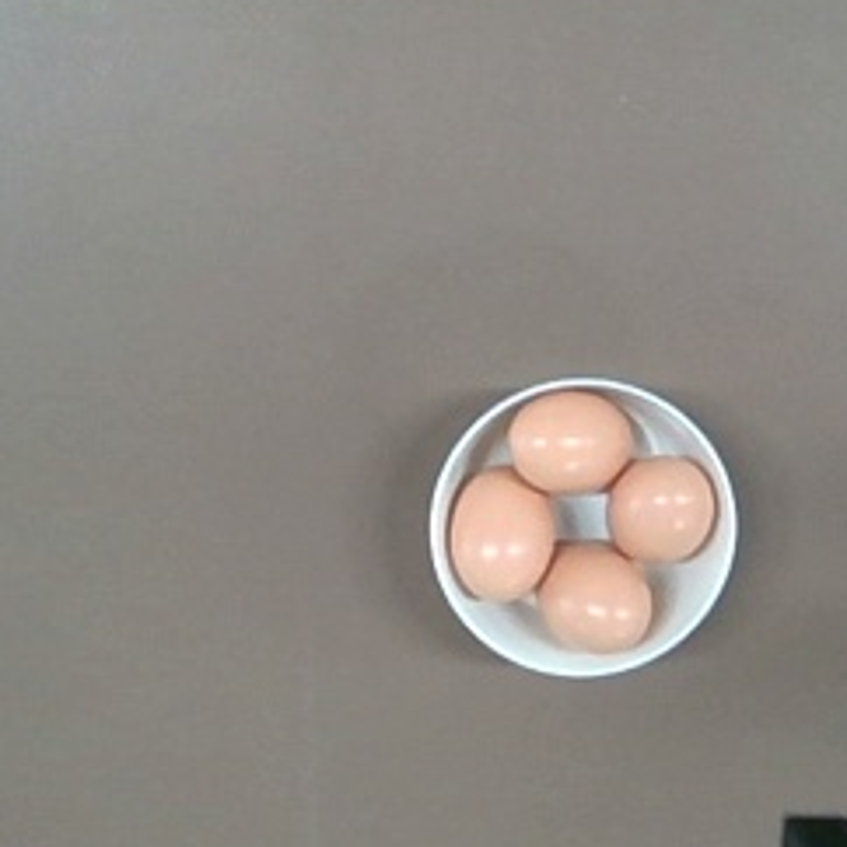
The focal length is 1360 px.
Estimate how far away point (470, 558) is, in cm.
53.9
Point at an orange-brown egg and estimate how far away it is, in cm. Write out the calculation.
Pixel: (596, 600)
Opposite edges: (540, 598), (652, 598)
Size in the image = 652 - 540 = 112 px
True size ≈ 4.4 cm
Depth = focal length · true size / size in the image = 1360 · 4.4 / 112 = 53.4 cm
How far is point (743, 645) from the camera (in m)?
0.59
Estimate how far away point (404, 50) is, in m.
0.55
